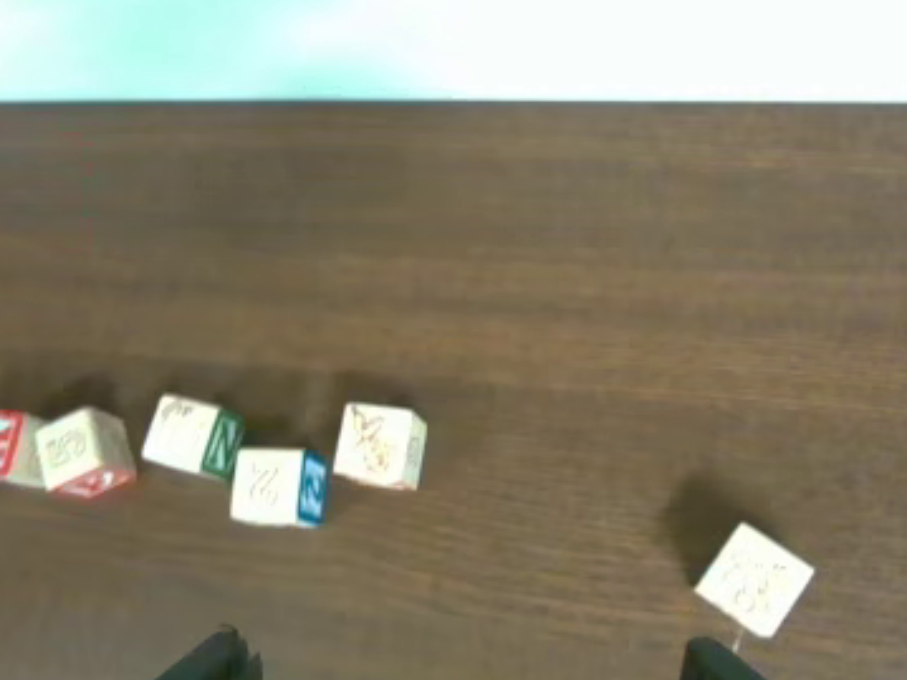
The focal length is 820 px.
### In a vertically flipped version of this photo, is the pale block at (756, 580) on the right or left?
Right

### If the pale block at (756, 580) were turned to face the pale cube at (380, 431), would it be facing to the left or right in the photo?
Left

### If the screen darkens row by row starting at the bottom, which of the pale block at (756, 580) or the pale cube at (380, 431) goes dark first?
The pale block

